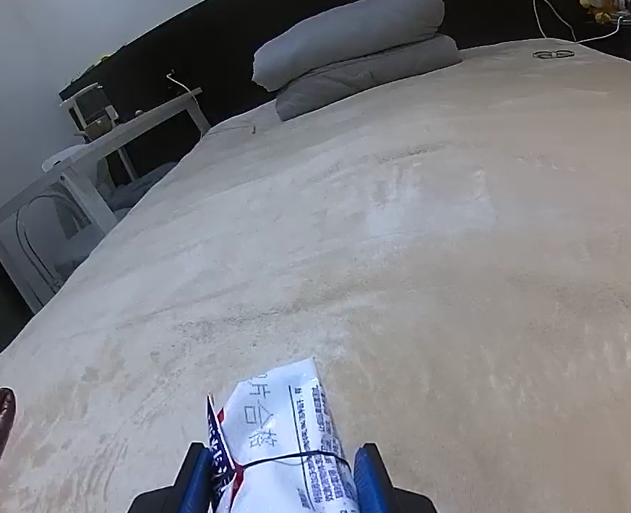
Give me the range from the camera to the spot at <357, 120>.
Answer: Roughly 38.1 inches.
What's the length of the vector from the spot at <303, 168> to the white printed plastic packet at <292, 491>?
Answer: Roughly 26.5 inches.
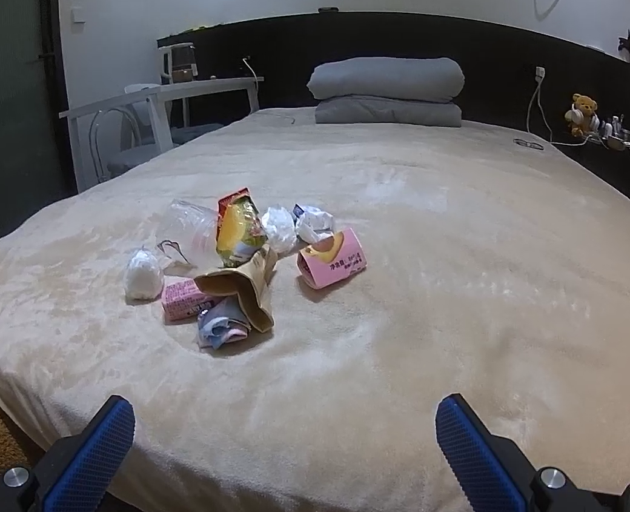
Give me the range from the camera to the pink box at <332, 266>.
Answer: Roughly 13.7 inches.
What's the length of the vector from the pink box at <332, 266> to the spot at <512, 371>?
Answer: Roughly 7.4 inches.
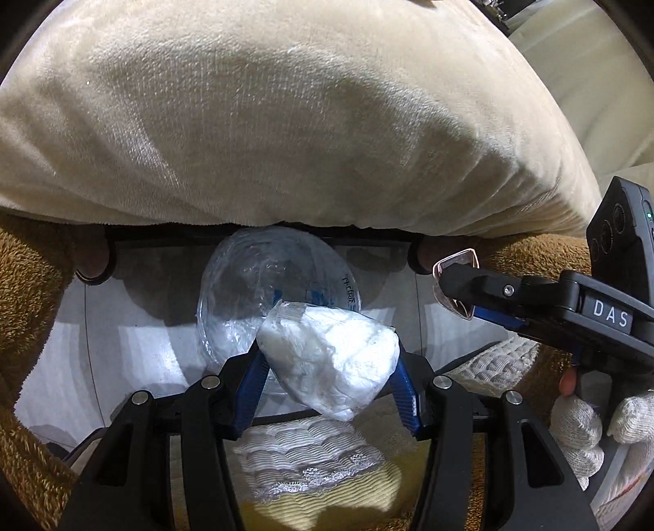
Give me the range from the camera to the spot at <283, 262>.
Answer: Roughly 18.5 inches.
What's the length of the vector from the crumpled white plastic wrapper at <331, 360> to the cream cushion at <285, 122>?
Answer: Roughly 3.6 inches.
